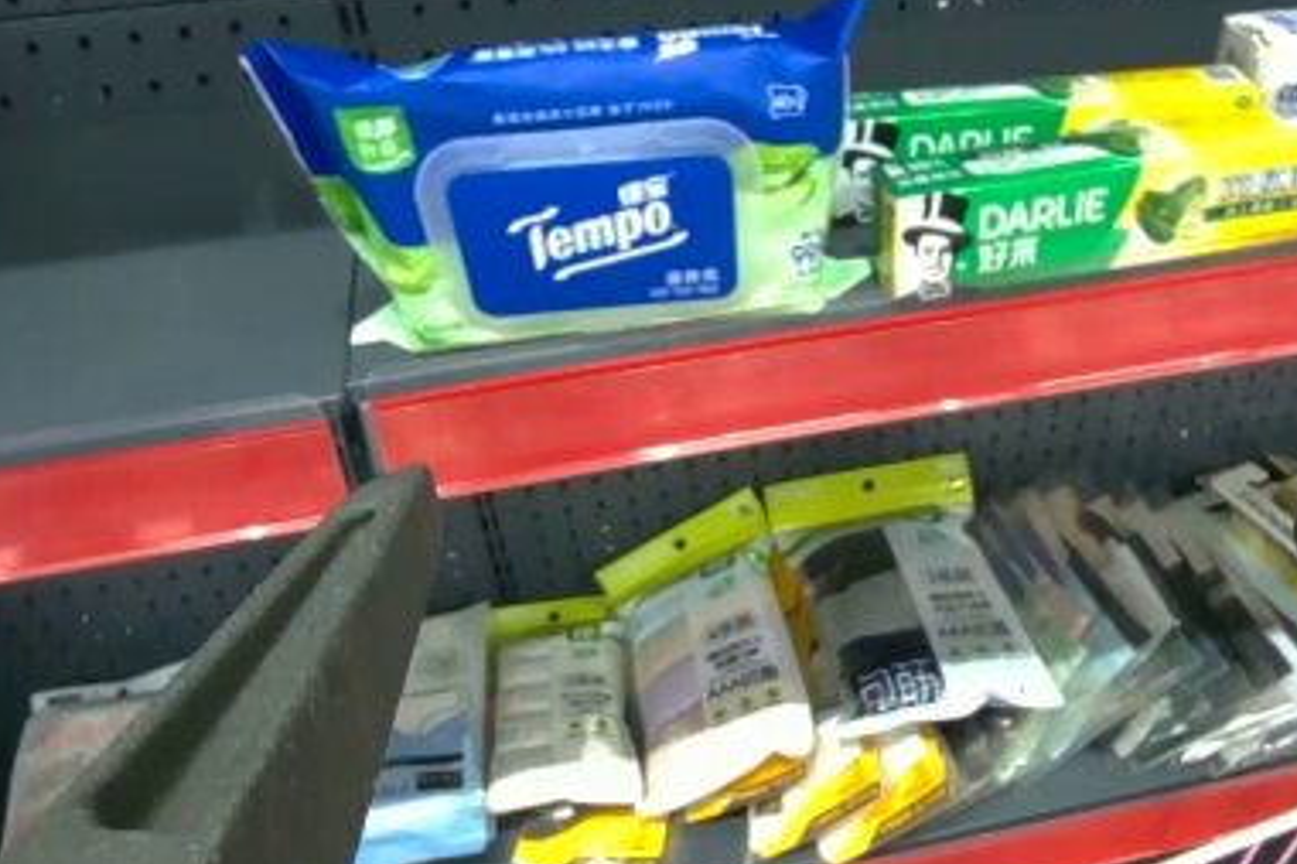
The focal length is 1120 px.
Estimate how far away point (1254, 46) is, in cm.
48.2
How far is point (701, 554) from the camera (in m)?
0.84
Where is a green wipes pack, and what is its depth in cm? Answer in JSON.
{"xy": [571, 182], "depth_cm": 37.9}
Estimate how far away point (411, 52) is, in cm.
59.9
